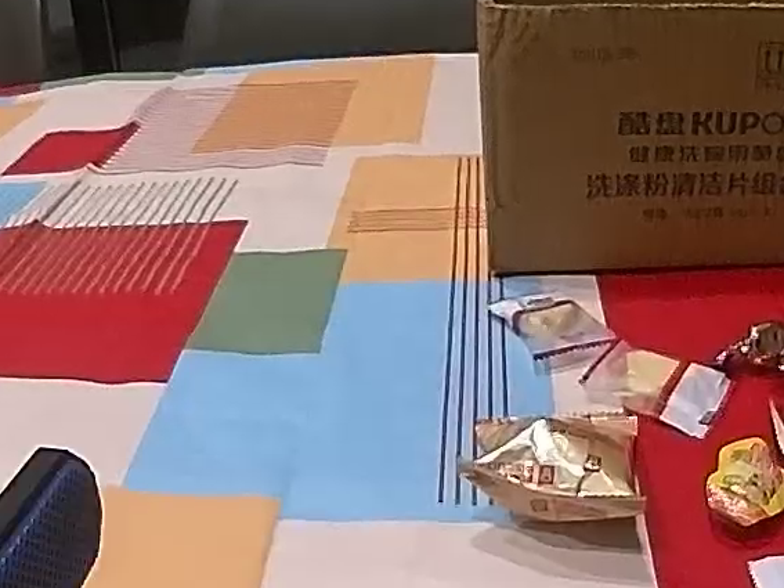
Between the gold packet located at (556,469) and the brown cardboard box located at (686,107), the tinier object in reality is the gold packet.
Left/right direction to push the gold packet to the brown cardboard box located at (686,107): right.
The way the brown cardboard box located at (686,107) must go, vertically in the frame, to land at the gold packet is down.
